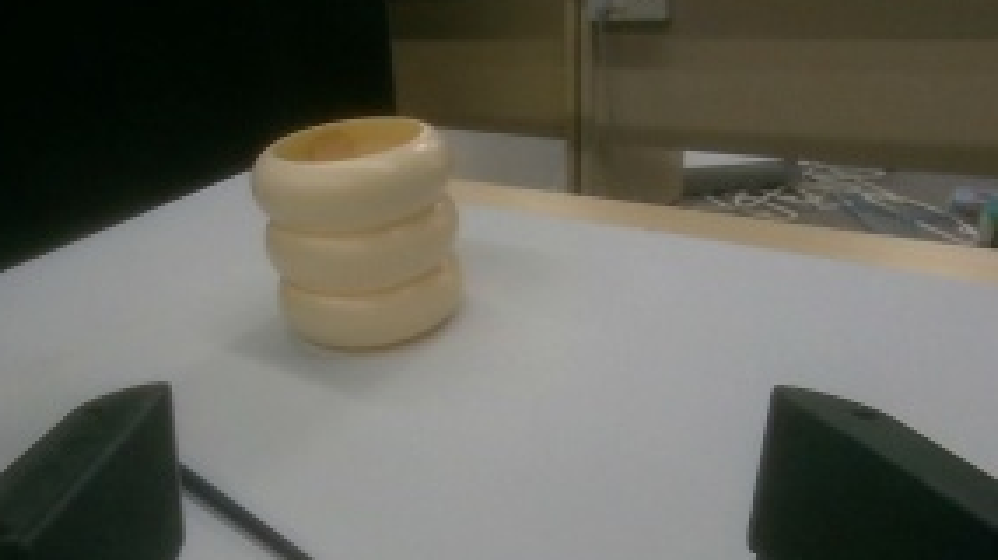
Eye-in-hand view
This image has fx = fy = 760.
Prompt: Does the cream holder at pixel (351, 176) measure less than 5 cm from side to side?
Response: no

